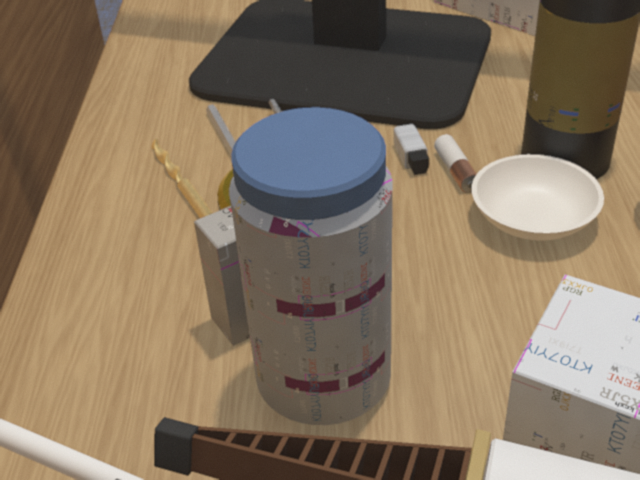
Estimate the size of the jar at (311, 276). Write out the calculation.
Actual size ≈ 15.4 cm
Edge pixels: (311, 108), (311, 424)
Size in pixels = 424 - 108 = 316 px
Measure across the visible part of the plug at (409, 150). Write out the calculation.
Actual size ≈ 1.8 cm
Edge pixels: (399, 155), (423, 144)
Size in pixels = √((423 - 399)² + (155 - 144)²) = 26 px
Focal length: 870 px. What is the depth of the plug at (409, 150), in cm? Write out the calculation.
Depth = focal length × actual size / size in pixels = 870 × 1.8 / 26 = 60.2 cm
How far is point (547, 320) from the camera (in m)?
0.397
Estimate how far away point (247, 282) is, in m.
0.391
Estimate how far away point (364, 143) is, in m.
0.365
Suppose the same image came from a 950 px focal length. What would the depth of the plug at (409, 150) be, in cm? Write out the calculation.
Depth = focal length × actual size / size in pixels = 950 × 1.8 / 26 = 65.8 cm
